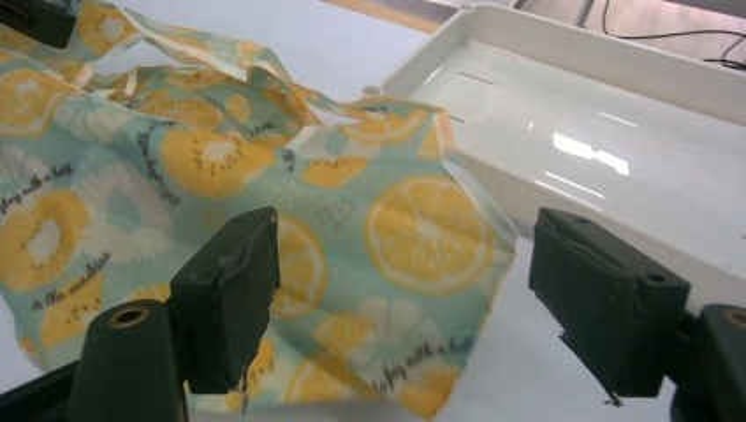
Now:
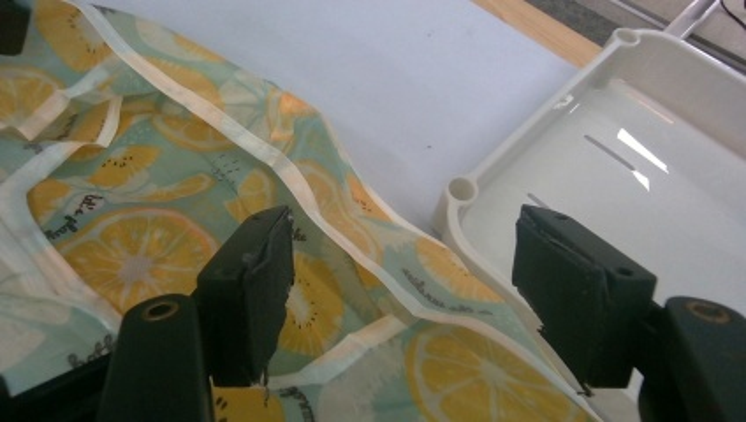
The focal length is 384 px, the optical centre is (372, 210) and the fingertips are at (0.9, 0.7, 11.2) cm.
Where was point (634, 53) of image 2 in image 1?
[476, 20]
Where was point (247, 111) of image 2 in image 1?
[224, 53]
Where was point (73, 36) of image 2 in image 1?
[97, 35]
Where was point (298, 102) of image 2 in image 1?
[255, 44]
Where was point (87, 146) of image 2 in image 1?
[118, 93]
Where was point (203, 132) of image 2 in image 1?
[196, 80]
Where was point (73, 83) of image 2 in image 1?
[98, 58]
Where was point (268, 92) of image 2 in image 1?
[235, 42]
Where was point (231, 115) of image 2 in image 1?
[215, 55]
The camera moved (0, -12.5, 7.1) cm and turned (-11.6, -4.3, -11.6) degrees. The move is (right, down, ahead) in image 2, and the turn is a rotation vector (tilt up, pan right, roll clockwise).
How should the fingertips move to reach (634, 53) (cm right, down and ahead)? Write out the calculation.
In image 1: (476, 20)
Lens distortion: small
Corrected for the turn = (476, 20) rotated by (11.6, 4.3, 11.6) degrees = (575, -63)
Parallax in y = -63 − 53 = -116 px
Pixels from centre = -63 − 210 = -273 px
Depth = (focal length × move down − pixels from centre × move ahead) ÷ parallax = (384 × (-12.5) − (-273) × 7.1) ÷ (-116) = (-4800 − (-1938.3)) ÷ (-116) = -2861.7 ÷ (-116) = 24.7 cm
Right of the camera ≈ 17.1 cm
Down from the camera ≈ -10.2 cm
Offset = (right, down, depth) − fingertips = (17.1, -10.2, 24.7) − (0.9, 0.7, 11.2) = (16.2, -10.9, 13.5) cm
Between the fingers? no
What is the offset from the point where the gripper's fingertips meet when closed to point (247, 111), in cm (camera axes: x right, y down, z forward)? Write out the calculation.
In image 1: (224, 53)
Lens distortion: small
Corrected for the turn = (224, 53) rotated by (11.6, 4.3, 11.6) degrees = (286, -69)
Parallax in y = -69 − 111 = -180 px
Pixels from centre = -69 − 210 = -279 px
Depth = (focal length × move down − pixels from centre × move ahead) ÷ parallax = (384 × (-12.5) − (-279) × 7.1) ÷ (-180) = (-4800 − (-1980.9)) ÷ (-180) = -2819.1 ÷ (-180) = 15.7 cm
Right of the camera = (x − centre x) × depth ÷ focal length = (247 − 372) × 15.7 ÷ 384 = -5.1 cm
Down from the camera = (y − centre y) × depth ÷ focal length = (111 − 210) × 15.7 ÷ 384 = -4.0 cm
Offset = (right, down, depth) − fingertips = (-5.1, -4.0, 15.7) − (0.9, 0.7, 11.2) = (-6.0, -4.7, 4.5) cm
Between the fingers? no
